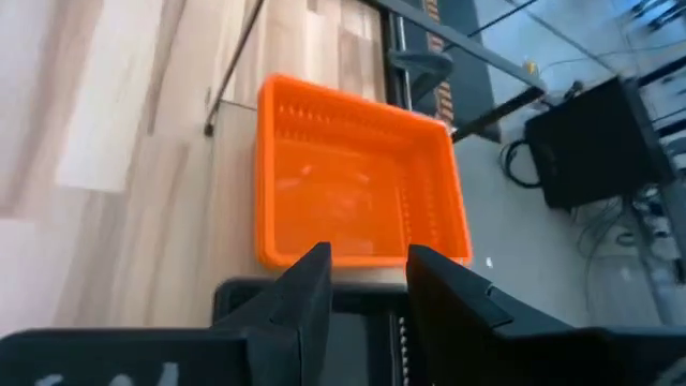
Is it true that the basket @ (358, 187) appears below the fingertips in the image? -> No.
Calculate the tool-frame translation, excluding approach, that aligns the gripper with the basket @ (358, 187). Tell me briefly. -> You'd move 0.004 metres to the right and 0.042 metres down.
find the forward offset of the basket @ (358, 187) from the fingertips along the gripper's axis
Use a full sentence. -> The axial distance from the jaws to the basket @ (358, 187) is 0.185 metres.
